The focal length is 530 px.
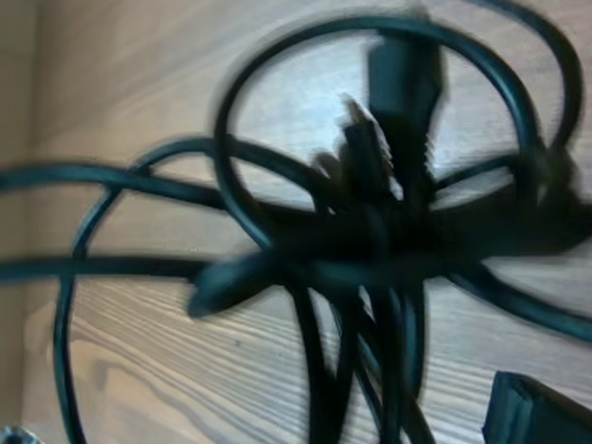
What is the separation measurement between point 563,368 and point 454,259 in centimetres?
23.7

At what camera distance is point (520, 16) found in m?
0.316

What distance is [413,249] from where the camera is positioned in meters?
0.113

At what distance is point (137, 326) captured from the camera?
62.9cm

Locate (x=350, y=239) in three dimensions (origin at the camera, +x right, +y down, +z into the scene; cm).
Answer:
(1.1, 0.4, 11.1)

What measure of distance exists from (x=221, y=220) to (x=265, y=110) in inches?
4.64

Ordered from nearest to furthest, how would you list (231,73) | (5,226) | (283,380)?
(283,380) < (231,73) < (5,226)

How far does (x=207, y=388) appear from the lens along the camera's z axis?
0.531 m

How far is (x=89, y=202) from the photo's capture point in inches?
28.92

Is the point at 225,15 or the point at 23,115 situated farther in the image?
the point at 23,115

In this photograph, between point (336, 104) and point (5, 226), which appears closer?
point (336, 104)

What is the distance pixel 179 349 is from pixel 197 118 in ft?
0.825

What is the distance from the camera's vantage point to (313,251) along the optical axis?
10.8cm

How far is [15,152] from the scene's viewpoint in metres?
0.905

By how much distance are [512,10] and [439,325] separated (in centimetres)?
20.1

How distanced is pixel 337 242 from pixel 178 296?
0.488 m

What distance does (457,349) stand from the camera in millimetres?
349

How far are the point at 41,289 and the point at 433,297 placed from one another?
28.51 inches

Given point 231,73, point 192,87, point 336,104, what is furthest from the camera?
point 192,87

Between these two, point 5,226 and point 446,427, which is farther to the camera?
point 5,226

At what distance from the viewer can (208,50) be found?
54.3cm

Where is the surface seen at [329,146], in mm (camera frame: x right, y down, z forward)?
(26, -61, 424)

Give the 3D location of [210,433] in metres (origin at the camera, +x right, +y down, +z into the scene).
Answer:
(-0.087, 0.212, 0.525)
